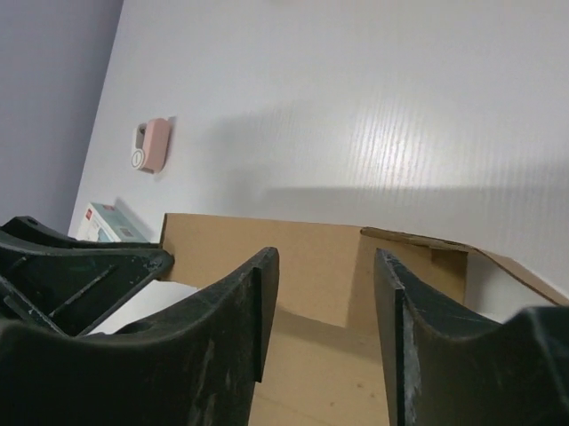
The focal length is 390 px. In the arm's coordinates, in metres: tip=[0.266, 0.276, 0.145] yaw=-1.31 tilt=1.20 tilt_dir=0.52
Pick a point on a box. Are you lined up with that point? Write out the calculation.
Box: pixel (321, 388)
Where the gripper would land if lowered vertically: (446, 280)
Gap right in the picture: about -0.104 m
Gap up in the picture: about -0.078 m
Picture right, in the arm's axes = (cos(yaw), sin(yaw)) = (cos(-1.31), sin(-1.31)) = (0.258, -0.966)
Picture up, in the arm's axes = (-sin(yaw), cos(yaw)) = (0.966, 0.258)
Move = gap right * picture right + gap up * picture up = -0.104 * (0.258, -0.966) + (-0.078) * (0.966, 0.258) = (-0.102, 0.080) m
Goal = tip + move = (0.266, 0.276) + (-0.102, 0.080) = (0.164, 0.356) m
Length of the move = sqrt((-0.102)^2 + 0.080^2) = 0.130 m
Lined up (within 0.02 m)? 0.130 >= 0.02, so no
